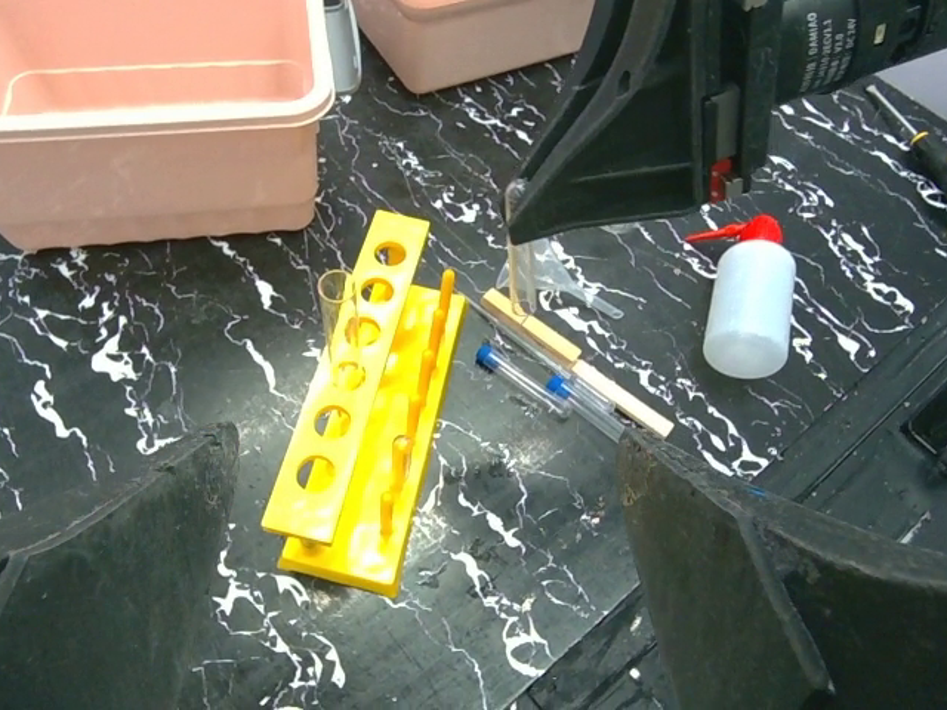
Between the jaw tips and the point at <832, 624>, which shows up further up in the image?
The jaw tips

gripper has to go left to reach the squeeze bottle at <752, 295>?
Nope

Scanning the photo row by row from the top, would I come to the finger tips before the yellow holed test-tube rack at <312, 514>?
Yep

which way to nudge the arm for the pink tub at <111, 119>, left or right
Left

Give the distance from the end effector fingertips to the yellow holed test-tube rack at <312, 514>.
Roughly 21.1 centimetres

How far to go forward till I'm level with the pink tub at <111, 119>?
Roughly 28.8 centimetres

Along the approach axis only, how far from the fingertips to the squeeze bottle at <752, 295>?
Roughly 27.0 centimetres

